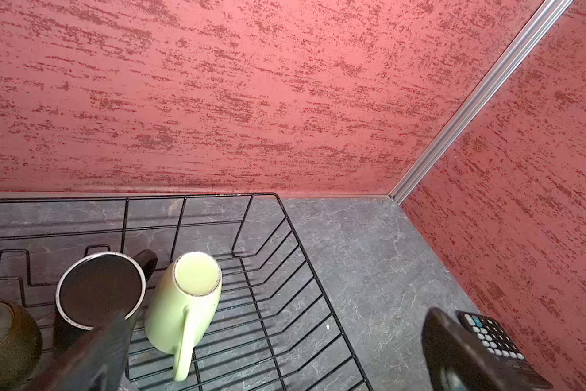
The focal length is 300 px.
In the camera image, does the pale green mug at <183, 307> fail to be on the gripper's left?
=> no
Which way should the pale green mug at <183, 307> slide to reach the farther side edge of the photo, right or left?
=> right
